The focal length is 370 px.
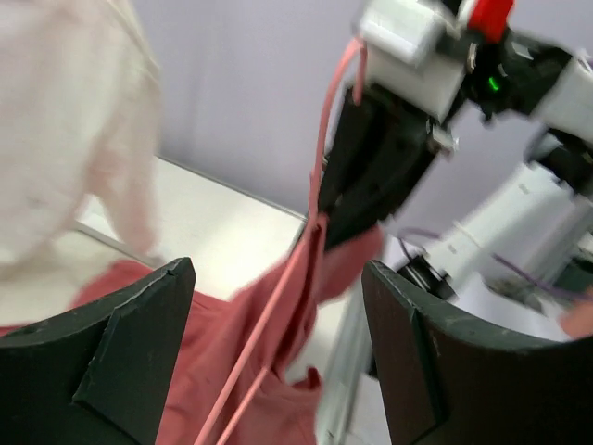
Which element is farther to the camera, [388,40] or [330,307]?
[330,307]

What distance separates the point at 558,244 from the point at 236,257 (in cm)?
62.3

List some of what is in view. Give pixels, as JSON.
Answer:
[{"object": "hanger wire", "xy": [276, 296]}, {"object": "t-shirt", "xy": [204, 389]}]

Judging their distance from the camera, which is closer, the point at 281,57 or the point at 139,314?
the point at 139,314

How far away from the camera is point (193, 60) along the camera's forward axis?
79.1cm

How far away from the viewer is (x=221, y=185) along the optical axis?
2.716ft

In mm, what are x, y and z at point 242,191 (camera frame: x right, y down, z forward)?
(-108, -79, 837)

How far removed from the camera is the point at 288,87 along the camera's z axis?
29.63 inches

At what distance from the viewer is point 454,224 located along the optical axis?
0.781 metres

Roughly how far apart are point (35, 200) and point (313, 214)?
1.179ft

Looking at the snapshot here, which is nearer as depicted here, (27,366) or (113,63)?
(27,366)

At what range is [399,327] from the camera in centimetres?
10.0

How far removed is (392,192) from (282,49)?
59.3cm

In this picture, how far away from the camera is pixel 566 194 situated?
17.93 inches

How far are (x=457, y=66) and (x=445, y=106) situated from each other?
0.026 meters

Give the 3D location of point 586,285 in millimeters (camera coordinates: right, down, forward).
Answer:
(739, 147, 897)

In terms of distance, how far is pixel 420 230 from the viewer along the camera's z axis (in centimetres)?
81.4

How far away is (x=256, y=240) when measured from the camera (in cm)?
70.3
